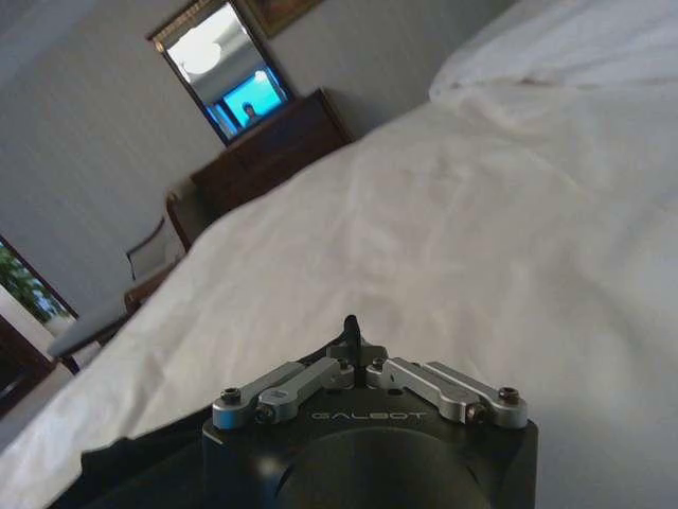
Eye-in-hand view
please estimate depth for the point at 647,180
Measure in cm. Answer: approx. 32.6 centimeters
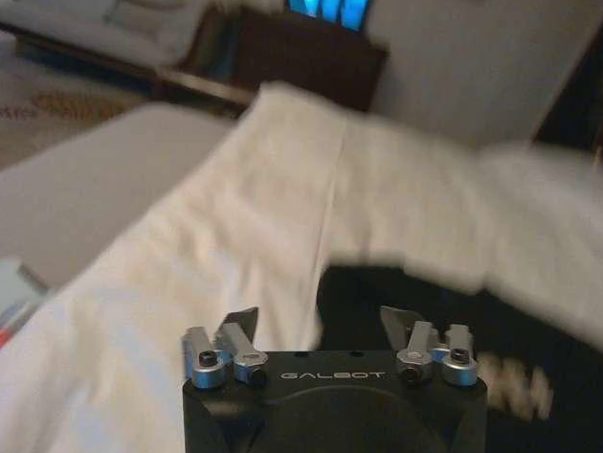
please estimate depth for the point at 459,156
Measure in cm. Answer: approx. 129.4 centimeters
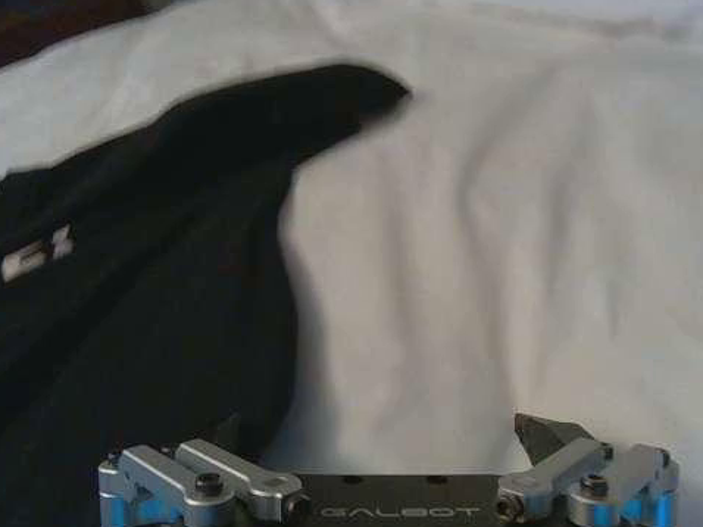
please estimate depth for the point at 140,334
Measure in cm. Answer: approx. 30.2 centimeters
